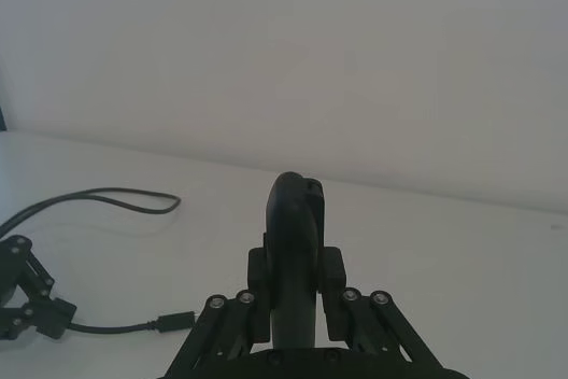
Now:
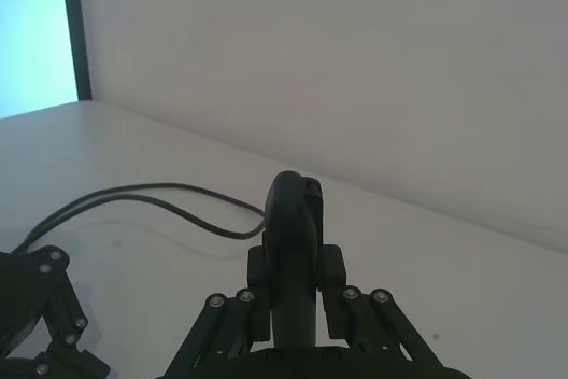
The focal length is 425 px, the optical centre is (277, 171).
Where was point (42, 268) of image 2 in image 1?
[13, 250]
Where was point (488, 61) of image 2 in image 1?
[329, 60]
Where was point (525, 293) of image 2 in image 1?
[376, 222]
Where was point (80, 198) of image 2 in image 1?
[19, 215]
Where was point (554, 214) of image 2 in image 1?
[397, 165]
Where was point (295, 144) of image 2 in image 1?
[199, 144]
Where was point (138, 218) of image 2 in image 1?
[74, 221]
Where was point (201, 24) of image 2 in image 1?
[103, 54]
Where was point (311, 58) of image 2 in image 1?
[200, 72]
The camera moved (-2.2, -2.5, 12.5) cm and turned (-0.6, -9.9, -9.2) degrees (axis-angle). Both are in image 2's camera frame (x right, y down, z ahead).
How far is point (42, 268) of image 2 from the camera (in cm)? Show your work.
In image 1: (13, 250)
Lens distortion: small
Corrected for the turn = (13, 250) rotated by (0.6, 9.9, 9.2) degrees = (98, 205)
Parallax in y = 205 - 268 = -63 px
Pixels from centre = 205 - 171 = 34 px
Depth = (focal length × move down - pixels from centre × move ahead) / parallax = (425 × (-2.5) - 34 × 12.5) / (-63) = (-1062.5 - 425) / (-63) = -1487.5 / (-63) = 23.6 cm
